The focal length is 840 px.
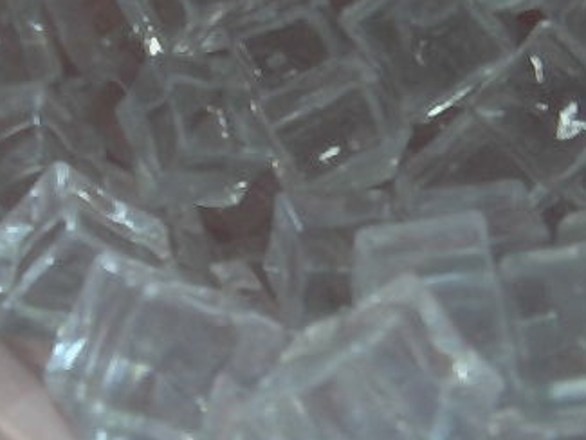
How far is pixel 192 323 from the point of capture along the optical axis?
114mm

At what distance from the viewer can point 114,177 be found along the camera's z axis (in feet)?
0.521

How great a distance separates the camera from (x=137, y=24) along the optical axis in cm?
16.5

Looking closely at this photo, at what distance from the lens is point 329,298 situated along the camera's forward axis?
14.1 cm

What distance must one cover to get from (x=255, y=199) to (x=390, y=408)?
77mm

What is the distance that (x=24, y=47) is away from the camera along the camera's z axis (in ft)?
0.455

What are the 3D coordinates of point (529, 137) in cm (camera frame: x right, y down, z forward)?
(4.3, -1.5, 15.6)

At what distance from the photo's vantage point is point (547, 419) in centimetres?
10.3

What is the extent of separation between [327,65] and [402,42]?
1.5cm

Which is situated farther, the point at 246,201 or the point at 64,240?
the point at 246,201

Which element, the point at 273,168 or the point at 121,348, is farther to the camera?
the point at 273,168

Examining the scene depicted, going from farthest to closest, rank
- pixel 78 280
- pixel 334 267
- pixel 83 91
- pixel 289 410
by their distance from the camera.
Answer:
pixel 83 91 → pixel 334 267 → pixel 78 280 → pixel 289 410

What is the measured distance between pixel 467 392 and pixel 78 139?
0.084 metres

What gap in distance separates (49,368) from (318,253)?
50mm

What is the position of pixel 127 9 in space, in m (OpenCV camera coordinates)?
(-0.033, -0.042, 0.166)

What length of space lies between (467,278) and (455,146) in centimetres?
5.2

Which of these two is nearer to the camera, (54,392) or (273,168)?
(54,392)

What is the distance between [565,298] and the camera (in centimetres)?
10.9

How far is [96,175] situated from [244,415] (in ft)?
0.215

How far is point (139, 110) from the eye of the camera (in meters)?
0.162

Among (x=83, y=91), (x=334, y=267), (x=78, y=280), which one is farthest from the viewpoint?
(x=83, y=91)

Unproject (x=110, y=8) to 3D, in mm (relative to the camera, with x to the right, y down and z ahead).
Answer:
(-37, -43, 166)

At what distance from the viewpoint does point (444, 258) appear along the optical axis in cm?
12.3
